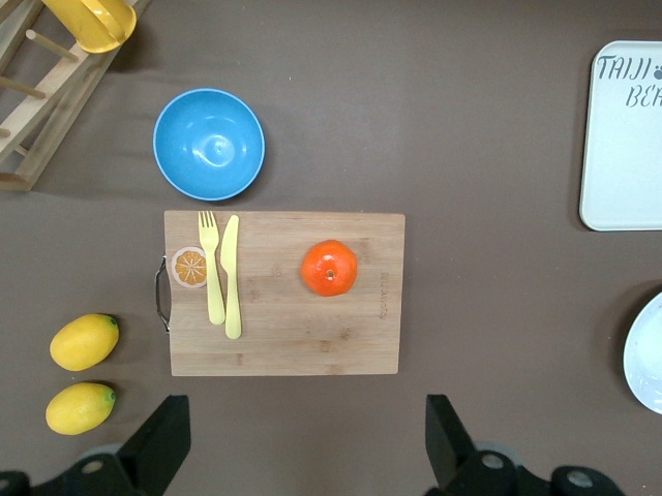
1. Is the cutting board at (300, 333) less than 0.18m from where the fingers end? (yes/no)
No.
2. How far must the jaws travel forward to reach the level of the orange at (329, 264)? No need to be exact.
About 0.34m.
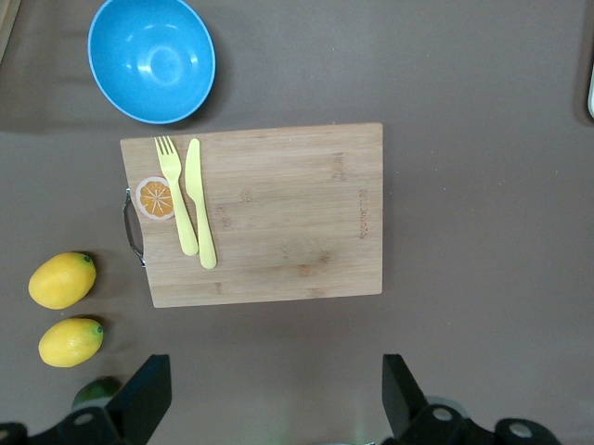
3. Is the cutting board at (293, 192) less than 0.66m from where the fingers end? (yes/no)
Yes.
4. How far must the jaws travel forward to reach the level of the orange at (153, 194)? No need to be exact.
About 0.30m.
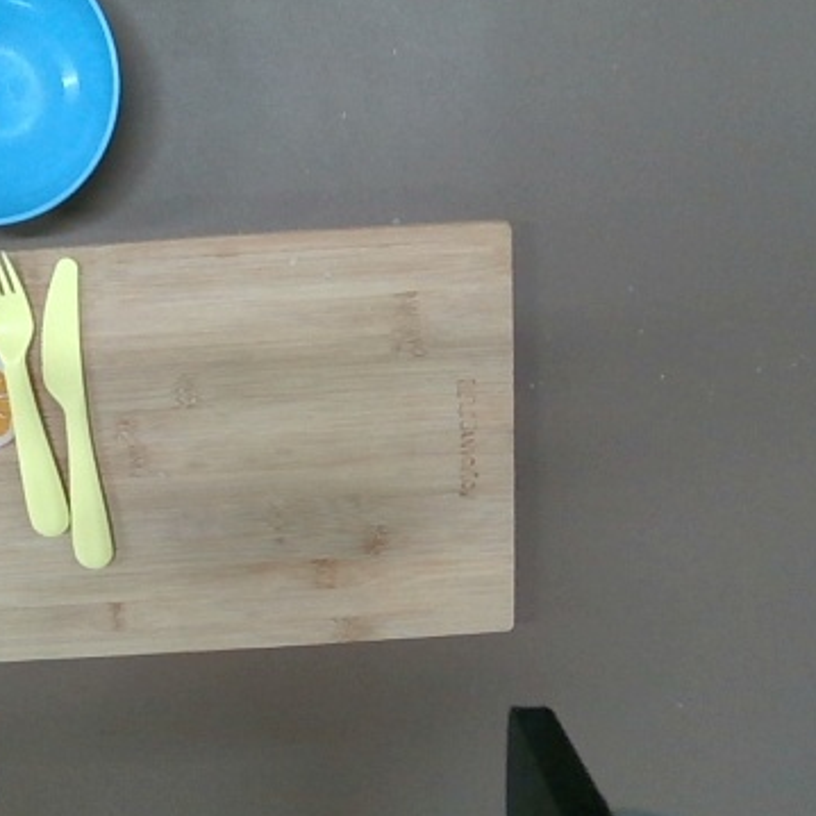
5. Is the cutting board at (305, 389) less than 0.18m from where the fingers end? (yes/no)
No.
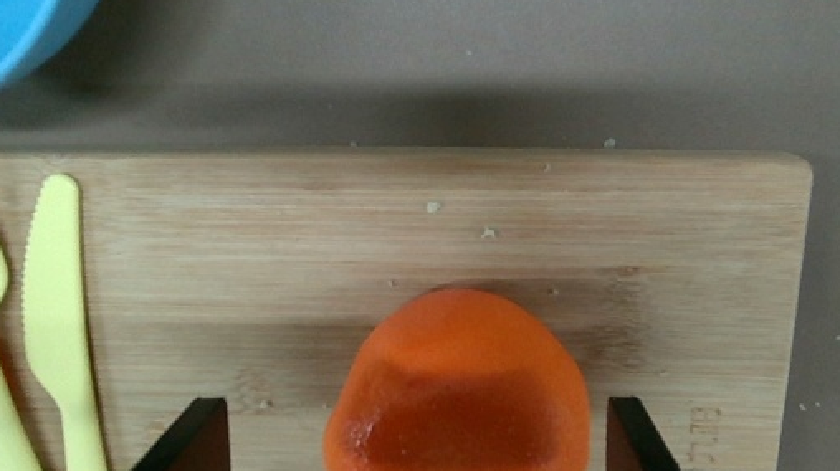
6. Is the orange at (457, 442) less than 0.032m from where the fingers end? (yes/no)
Yes.
